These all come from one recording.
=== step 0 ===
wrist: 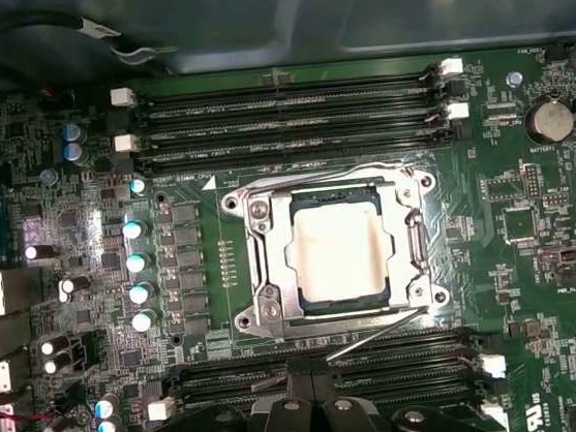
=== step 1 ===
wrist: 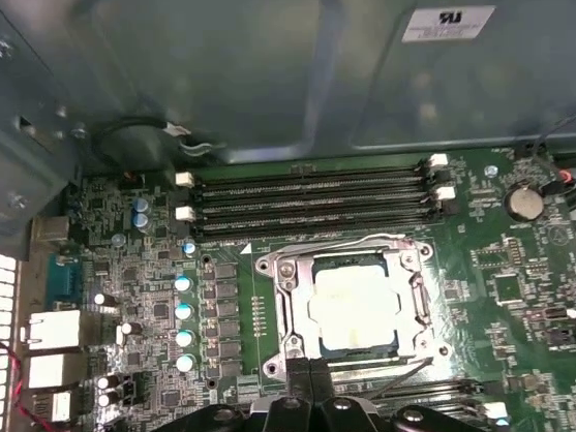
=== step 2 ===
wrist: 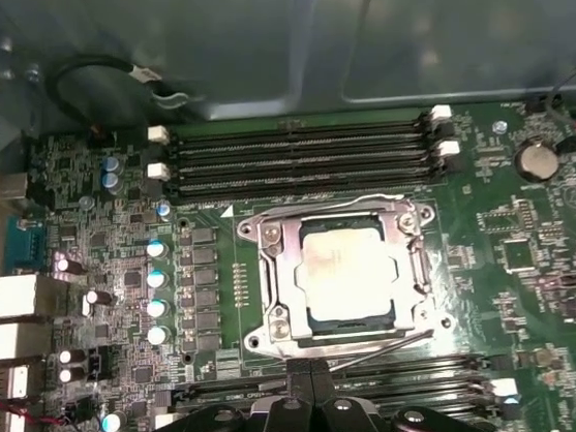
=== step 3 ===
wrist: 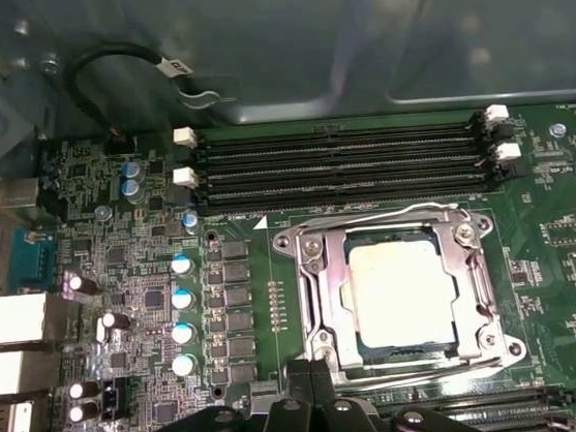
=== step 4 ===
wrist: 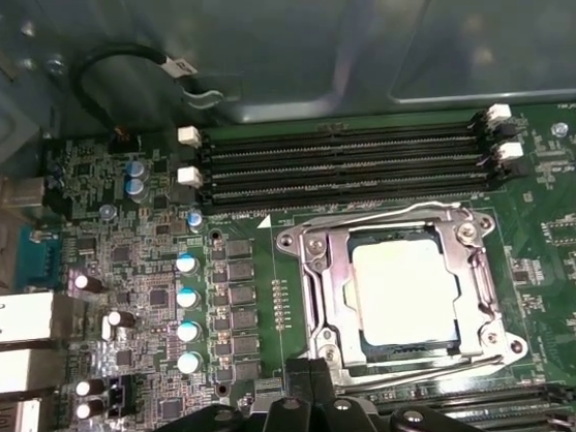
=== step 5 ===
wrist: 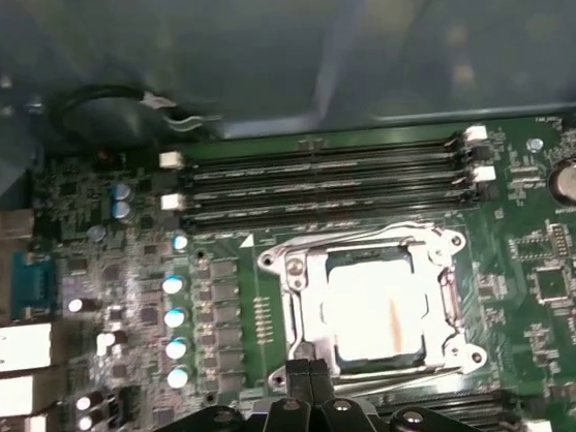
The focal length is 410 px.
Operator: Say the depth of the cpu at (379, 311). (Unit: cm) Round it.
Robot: 19cm
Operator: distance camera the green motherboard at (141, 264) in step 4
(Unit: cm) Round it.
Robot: 18cm
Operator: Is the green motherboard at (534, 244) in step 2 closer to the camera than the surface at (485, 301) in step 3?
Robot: no
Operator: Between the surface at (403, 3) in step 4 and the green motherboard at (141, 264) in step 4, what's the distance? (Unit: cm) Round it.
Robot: 15cm
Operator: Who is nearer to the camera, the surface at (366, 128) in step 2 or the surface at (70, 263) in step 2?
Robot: the surface at (70, 263) in step 2
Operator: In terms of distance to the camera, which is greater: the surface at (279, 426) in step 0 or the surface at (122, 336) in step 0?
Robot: the surface at (122, 336) in step 0
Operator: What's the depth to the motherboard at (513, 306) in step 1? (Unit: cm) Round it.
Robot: 23cm
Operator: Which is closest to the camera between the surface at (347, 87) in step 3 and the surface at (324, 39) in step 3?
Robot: the surface at (324, 39) in step 3
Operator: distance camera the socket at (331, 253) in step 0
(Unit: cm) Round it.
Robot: 19cm
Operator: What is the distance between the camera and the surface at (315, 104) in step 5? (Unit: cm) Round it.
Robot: 19cm
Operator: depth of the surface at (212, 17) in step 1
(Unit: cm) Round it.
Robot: 14cm
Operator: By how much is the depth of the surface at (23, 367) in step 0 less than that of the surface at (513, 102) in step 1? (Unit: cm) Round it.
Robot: 4cm
